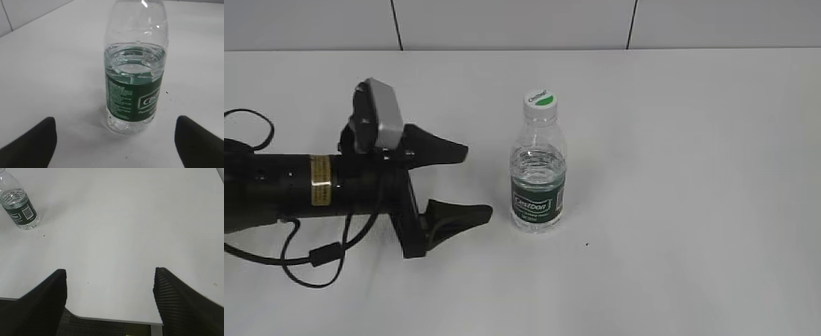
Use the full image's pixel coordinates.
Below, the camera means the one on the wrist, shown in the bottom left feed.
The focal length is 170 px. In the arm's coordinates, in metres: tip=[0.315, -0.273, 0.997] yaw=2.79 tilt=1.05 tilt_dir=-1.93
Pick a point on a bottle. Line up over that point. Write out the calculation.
Bottle: at (19, 204)
Spot straight below the gripper: (108, 335)
Gap right in the picture ≈ -0.202 m
Gap up in the picture ≈ 0.261 m
Picture right, in the arm's axes = (cos(yaw), sin(yaw)) = (cos(2.79), sin(2.79)) = (-0.939, 0.344)
Picture up, in the arm's axes = (-sin(yaw), cos(yaw)) = (-0.344, -0.939)
Move = gap right × picture right + gap up × picture up = -0.202 × (-0.939, 0.344) + 0.261 × (-0.344, -0.939) = (0.100, -0.315) m
New position = tip + move = (0.315, -0.273) + (0.100, -0.315) = (0.415, -0.588) m
Distance to move = √(0.100² + (-0.315)²) = 0.330 m
Already lined up (within 0.02 m)? 0.330 ≥ 0.02, so no
